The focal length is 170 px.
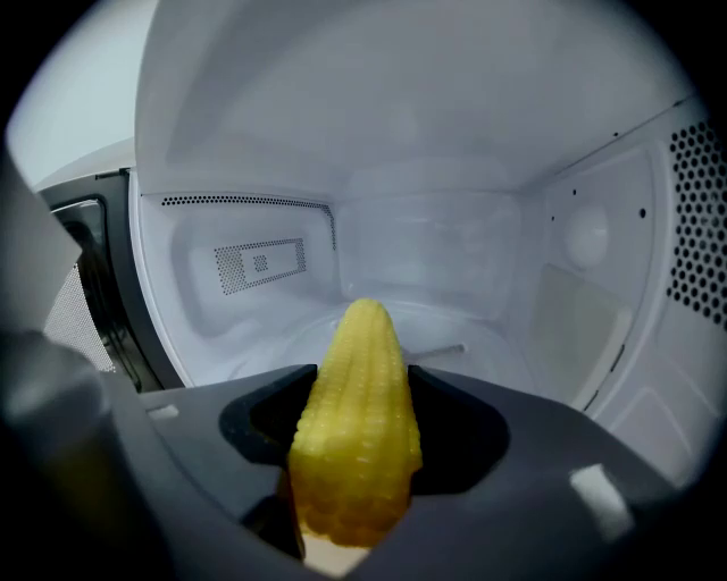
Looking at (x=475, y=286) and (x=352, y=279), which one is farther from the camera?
(x=352, y=279)

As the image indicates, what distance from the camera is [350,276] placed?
334mm

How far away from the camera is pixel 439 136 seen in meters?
0.12

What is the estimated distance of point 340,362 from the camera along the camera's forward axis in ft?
0.29

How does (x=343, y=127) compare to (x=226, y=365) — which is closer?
(x=343, y=127)

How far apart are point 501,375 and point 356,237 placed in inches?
11.43

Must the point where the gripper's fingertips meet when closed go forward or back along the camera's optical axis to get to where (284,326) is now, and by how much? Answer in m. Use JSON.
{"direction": "forward", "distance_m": 0.123}

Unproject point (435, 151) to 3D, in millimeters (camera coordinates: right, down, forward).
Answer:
(78, -145, 151)

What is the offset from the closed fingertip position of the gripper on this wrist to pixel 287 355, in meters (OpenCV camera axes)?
(-0.074, 0.023, 0.059)

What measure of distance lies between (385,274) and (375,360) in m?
0.22

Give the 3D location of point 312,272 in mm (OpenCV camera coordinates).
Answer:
(-93, -22, 305)

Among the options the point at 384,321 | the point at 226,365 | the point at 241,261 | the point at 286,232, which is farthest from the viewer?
the point at 286,232

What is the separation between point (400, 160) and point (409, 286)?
181mm

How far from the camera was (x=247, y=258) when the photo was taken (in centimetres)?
19.7

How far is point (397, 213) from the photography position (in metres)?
0.26

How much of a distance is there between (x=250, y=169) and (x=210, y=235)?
8.5 cm

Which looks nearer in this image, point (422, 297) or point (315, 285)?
point (422, 297)

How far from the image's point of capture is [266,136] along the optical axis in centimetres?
10.7

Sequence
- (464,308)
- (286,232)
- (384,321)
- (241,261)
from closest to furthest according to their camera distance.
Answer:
(384,321), (241,261), (464,308), (286,232)

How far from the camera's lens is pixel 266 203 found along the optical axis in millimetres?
201

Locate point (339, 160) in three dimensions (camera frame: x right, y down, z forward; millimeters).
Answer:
(-29, -144, 172)

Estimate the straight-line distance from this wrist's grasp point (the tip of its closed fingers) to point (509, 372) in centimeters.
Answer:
13.7

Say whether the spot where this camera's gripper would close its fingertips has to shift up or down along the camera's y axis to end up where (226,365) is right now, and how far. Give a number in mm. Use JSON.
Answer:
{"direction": "down", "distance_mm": 33}

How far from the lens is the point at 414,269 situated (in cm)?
26.4

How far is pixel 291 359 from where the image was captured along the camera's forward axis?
0.524 feet

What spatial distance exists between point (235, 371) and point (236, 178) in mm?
208

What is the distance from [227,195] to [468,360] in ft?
1.01
